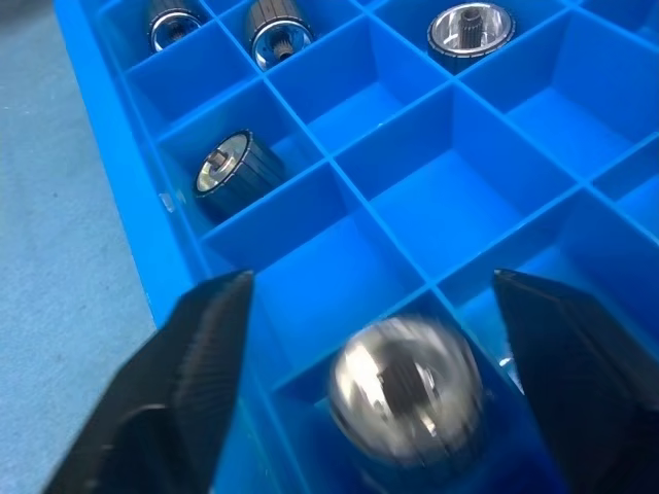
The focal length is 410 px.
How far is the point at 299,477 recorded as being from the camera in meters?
0.091

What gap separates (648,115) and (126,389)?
175mm

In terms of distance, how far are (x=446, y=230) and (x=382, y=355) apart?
0.070 metres

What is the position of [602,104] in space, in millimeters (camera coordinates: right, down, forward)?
(104, -55, 152)

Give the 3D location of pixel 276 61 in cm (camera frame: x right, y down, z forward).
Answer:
(-2.6, -9.3, 19.9)

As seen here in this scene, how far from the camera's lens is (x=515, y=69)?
0.152 m

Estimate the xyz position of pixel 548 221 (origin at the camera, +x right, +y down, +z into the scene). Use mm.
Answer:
(65, -8, 119)

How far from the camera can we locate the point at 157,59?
0.193 m

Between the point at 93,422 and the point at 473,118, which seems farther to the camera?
the point at 473,118

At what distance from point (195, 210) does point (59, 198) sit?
0.140m

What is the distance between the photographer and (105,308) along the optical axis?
7.53 inches

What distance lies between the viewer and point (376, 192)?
0.538 ft

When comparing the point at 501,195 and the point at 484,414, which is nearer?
the point at 484,414

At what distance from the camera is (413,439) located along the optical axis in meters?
0.089

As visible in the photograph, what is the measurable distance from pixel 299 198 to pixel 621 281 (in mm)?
106

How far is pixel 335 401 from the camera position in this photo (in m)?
0.100

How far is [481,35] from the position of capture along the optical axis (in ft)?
0.540

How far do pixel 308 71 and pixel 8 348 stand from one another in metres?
0.197

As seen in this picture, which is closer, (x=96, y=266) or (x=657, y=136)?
(x=657, y=136)

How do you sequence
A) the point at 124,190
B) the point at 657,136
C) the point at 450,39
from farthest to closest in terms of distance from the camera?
the point at 450,39 > the point at 124,190 > the point at 657,136

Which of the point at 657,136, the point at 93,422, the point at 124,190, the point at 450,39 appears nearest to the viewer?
the point at 93,422

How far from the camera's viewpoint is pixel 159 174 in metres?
0.144

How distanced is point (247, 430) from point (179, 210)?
0.081m
